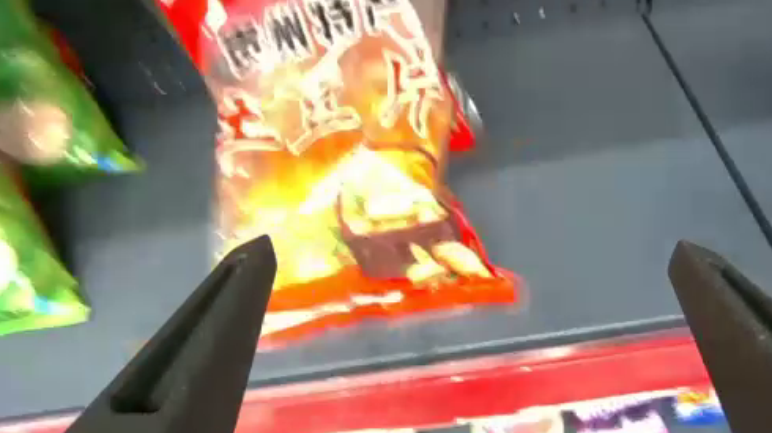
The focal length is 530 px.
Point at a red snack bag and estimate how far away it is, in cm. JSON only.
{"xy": [314, 55], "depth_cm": 29.5}
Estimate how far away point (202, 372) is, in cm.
9.0
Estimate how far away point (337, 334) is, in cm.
31.1
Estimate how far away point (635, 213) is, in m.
0.33
